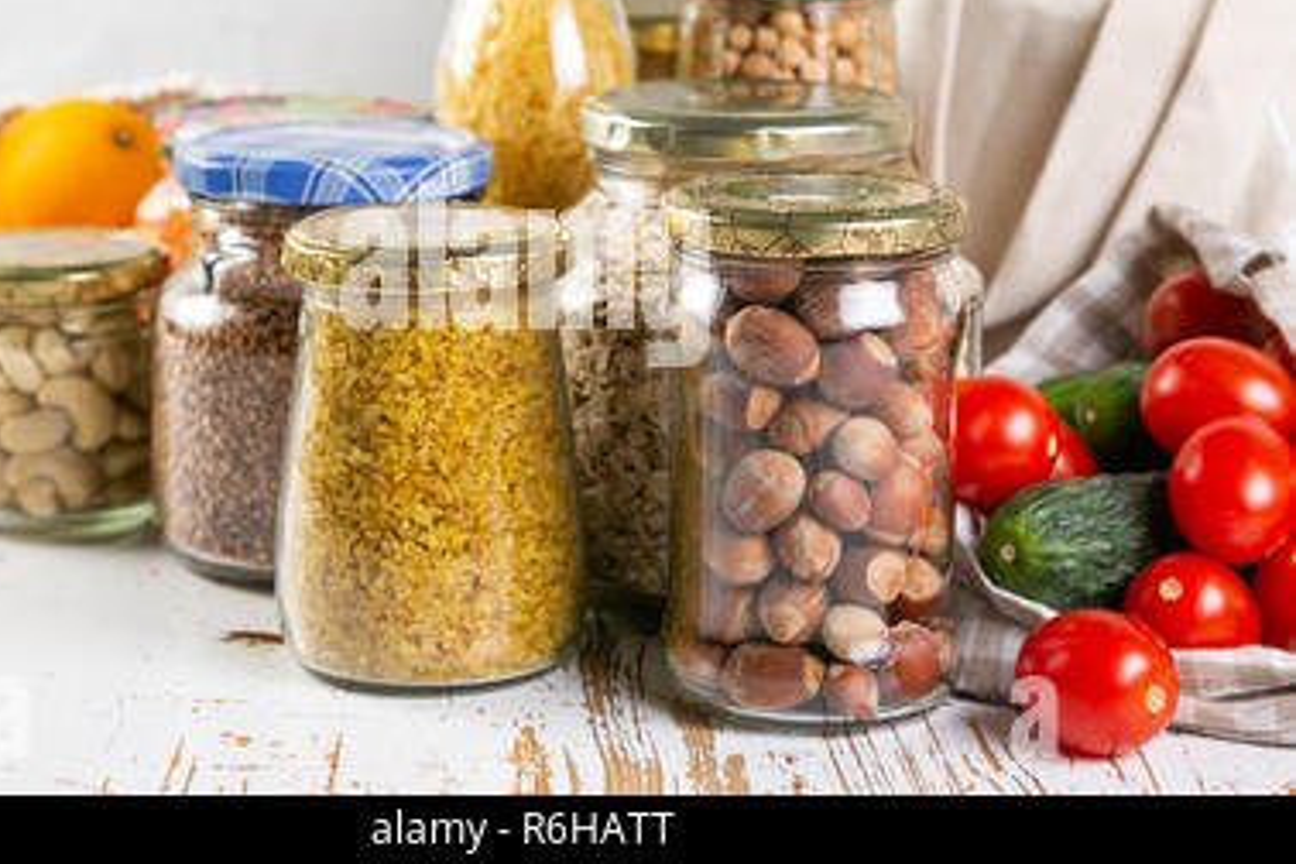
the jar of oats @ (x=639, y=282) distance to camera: 79.6 cm
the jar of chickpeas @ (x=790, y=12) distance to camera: 88.4 cm
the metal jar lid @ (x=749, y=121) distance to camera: 79.0 cm
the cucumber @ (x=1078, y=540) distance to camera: 78.0 cm
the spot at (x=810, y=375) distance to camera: 72.5 cm
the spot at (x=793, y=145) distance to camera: 78.8 cm
